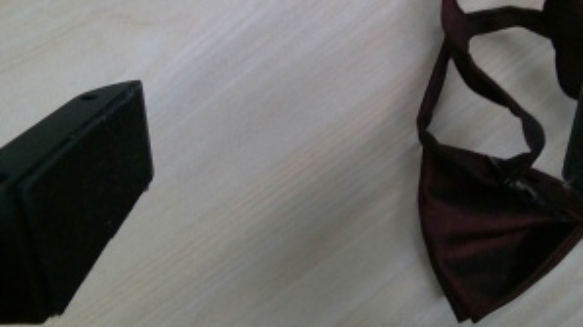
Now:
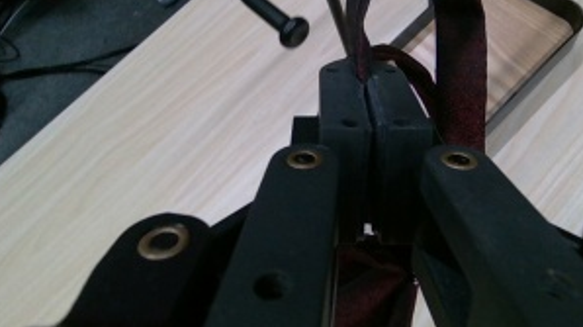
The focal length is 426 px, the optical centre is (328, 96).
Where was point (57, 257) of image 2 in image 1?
out of view
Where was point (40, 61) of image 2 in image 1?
out of view
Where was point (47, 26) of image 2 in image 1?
out of view
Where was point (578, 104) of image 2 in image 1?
out of view
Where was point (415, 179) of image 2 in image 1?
on the gripper
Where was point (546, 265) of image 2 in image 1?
on the gripper
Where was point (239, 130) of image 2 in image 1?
out of view
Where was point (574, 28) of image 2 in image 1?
out of view
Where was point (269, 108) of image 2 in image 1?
out of view
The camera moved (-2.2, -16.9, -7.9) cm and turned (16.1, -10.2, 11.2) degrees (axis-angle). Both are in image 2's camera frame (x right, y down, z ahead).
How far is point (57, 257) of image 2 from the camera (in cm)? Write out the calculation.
In image 1: out of view, so can't triangulate
Depth ≈ 35.8 cm
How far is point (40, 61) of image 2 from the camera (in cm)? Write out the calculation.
In image 1: out of view, so can't triangulate
Depth ≈ 142.2 cm
